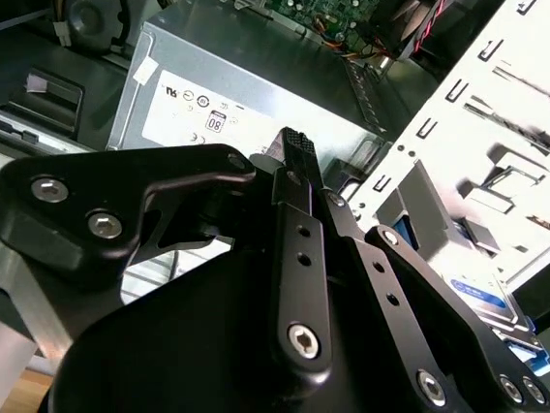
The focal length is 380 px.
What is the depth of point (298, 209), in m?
0.108
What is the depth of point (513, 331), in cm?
31.2
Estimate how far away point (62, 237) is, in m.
0.065
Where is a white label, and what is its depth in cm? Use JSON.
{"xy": [149, 64], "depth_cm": 19.4}
